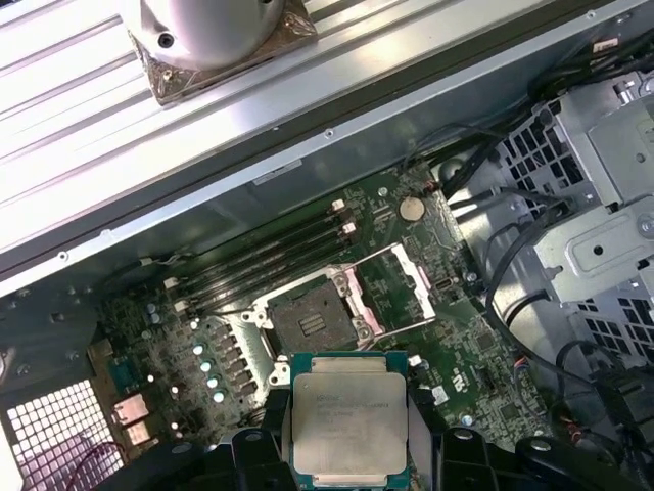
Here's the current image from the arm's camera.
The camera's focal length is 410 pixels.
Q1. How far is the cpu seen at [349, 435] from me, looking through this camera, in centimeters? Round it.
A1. 15 cm

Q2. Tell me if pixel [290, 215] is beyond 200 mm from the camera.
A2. yes

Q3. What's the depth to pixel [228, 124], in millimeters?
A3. 370 mm

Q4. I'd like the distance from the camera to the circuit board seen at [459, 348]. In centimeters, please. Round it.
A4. 33 cm

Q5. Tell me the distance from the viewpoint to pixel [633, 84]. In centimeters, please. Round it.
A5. 25 cm

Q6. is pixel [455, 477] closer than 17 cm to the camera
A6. yes

